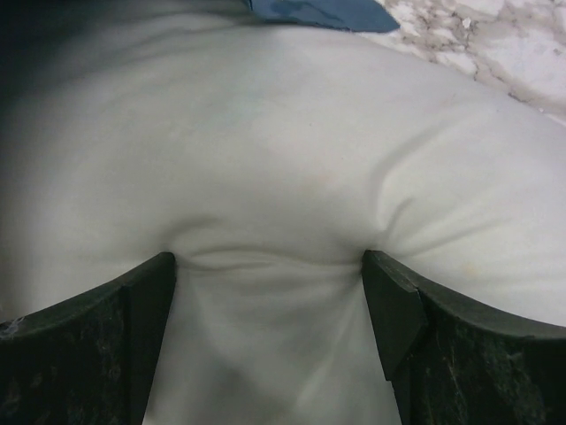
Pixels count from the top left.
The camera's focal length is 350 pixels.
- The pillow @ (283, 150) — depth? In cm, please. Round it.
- 14 centimetres from the camera.
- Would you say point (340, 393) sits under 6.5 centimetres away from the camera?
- No
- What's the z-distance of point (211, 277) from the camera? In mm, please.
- 142 millimetres or so.
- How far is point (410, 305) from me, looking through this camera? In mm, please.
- Approximately 96 millimetres.
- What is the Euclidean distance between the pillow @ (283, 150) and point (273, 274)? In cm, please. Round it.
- They're about 5 centimetres apart.
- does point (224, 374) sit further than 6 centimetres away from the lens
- Yes
